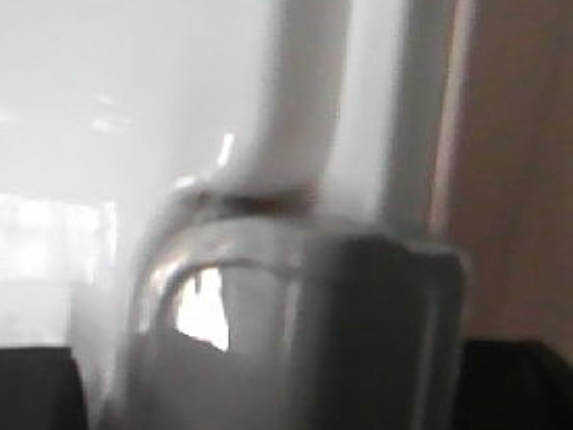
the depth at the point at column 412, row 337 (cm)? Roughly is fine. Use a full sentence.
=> The point at column 412, row 337 appears at a camera distance of 10 cm.
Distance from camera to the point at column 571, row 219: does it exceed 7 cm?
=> Yes
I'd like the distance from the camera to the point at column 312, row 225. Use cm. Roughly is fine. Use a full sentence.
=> The distance from the camera to the point at column 312, row 225 is 10 cm.
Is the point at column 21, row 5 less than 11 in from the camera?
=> Yes
